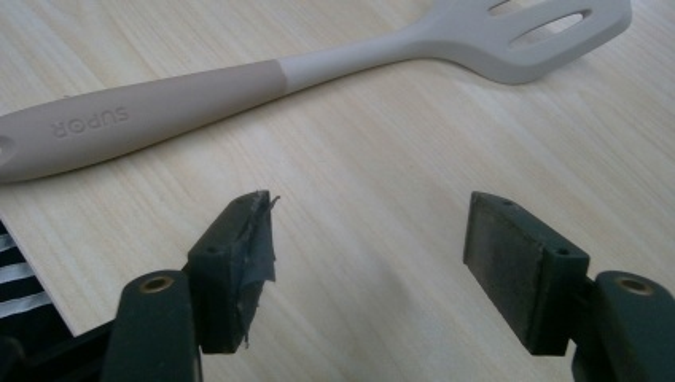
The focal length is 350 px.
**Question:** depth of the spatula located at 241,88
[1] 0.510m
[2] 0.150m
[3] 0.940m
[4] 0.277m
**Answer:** 2

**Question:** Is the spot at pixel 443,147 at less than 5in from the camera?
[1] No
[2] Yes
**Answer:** 1

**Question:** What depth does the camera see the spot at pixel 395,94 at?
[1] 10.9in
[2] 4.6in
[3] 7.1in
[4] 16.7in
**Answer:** 3

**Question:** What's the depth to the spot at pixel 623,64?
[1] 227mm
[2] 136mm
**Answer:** 1

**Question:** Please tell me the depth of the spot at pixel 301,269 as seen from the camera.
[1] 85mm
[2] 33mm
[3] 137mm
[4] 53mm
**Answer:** 3

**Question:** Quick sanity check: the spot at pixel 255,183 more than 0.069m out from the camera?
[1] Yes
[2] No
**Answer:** 1

